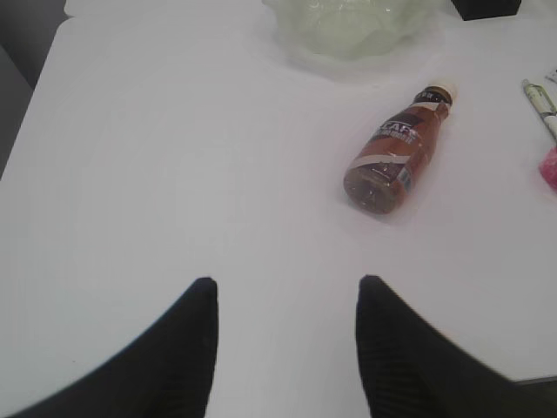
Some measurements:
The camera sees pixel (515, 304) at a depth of 347mm.
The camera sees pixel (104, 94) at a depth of 532mm.
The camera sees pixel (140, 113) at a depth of 508mm.
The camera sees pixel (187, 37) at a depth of 593mm.
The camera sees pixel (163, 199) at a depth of 431mm.
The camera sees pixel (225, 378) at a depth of 328mm.
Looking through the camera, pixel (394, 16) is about 581mm away.
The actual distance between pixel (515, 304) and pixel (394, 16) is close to 405mm.
